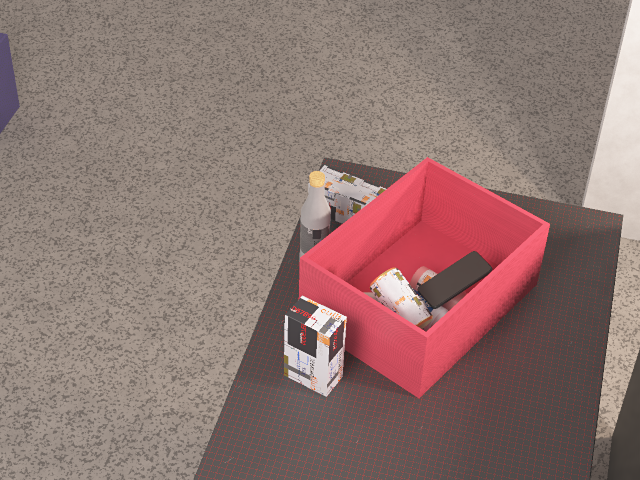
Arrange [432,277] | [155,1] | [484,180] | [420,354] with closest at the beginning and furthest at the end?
[420,354] < [432,277] < [484,180] < [155,1]

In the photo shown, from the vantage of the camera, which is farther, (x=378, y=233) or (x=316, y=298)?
(x=378, y=233)

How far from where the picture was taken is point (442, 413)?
2.314 meters

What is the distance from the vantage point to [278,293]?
2.522m

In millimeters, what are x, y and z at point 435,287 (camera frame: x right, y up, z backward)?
(225, -93, -2438)

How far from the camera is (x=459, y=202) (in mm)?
2574

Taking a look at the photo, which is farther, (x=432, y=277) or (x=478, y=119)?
(x=478, y=119)

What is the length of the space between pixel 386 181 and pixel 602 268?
0.511m

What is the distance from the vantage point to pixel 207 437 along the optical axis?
3199 millimetres

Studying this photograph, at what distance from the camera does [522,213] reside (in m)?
2.467

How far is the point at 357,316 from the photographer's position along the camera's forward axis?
7.647 ft

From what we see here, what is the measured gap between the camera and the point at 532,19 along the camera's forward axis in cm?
462.6

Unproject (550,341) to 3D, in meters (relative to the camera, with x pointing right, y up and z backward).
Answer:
(0.452, -0.199, -2.451)

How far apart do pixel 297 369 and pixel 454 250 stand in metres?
0.488

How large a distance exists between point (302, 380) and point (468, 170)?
5.876 feet

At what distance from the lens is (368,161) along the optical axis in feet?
13.153

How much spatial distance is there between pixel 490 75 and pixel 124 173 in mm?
1336
